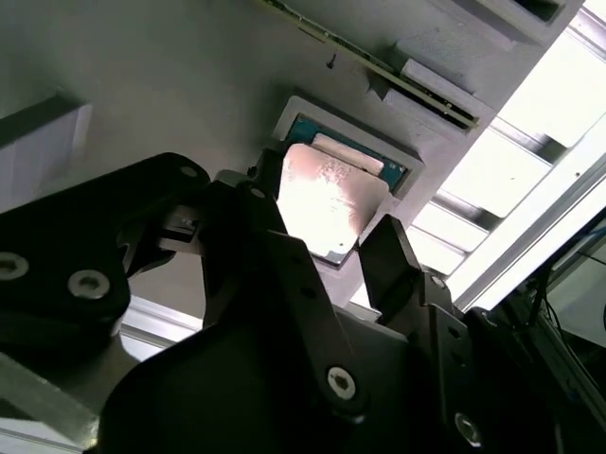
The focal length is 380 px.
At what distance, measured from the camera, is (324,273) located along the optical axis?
0.187 m

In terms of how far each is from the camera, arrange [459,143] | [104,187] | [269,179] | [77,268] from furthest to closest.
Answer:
[459,143] → [269,179] → [104,187] → [77,268]

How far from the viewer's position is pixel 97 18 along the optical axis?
129 mm

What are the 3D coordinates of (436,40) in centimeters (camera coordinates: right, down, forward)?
(4.7, -6.4, 13.0)

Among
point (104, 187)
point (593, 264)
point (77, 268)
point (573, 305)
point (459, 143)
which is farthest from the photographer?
point (573, 305)

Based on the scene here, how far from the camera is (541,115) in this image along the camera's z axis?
150 millimetres

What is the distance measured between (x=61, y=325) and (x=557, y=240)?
0.205 meters

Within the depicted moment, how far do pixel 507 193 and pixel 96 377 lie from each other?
0.172 meters

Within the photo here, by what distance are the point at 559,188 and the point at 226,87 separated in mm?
151

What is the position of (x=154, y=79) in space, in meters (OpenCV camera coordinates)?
(-0.055, -0.054, 0.139)

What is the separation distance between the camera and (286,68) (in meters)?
0.136

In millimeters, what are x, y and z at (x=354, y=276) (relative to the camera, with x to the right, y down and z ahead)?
(26, 26, 188)

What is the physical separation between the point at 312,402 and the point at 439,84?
0.333 feet

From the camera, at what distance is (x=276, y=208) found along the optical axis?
11.0cm

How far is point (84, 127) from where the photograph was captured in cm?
14.8

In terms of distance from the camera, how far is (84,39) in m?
0.132

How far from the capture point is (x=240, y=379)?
6.5 centimetres

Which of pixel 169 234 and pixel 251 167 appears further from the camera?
pixel 251 167

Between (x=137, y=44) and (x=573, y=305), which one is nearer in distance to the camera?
(x=137, y=44)

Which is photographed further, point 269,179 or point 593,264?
point 593,264

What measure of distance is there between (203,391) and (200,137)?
11.3cm

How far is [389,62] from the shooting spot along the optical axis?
133 mm

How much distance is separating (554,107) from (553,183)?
0.118 feet
